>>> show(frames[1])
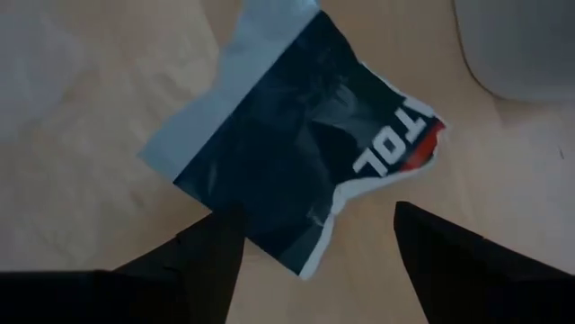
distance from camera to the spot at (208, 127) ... 0.14 m
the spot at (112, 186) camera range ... 0.13 m
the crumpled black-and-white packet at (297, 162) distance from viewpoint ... 0.14 m
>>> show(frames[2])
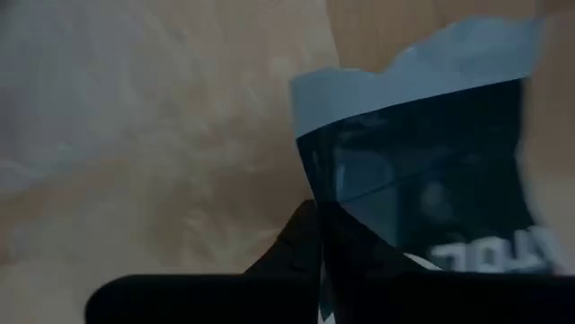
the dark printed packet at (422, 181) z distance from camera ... 0.12 m
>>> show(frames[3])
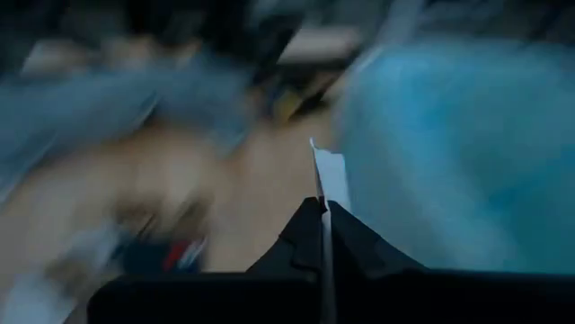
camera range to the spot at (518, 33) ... 2.71 m
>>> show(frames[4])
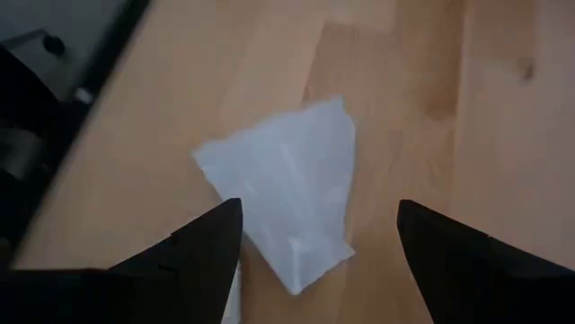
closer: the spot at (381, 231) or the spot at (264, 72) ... the spot at (381, 231)
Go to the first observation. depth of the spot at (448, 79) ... 0.16 m
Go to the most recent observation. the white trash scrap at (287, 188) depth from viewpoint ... 0.15 m
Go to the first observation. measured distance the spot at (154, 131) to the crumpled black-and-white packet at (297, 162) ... 0.07 m
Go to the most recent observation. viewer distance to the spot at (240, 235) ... 0.10 m
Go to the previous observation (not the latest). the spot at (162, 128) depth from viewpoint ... 0.52 m
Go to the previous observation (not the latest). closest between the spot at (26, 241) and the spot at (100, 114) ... the spot at (26, 241)
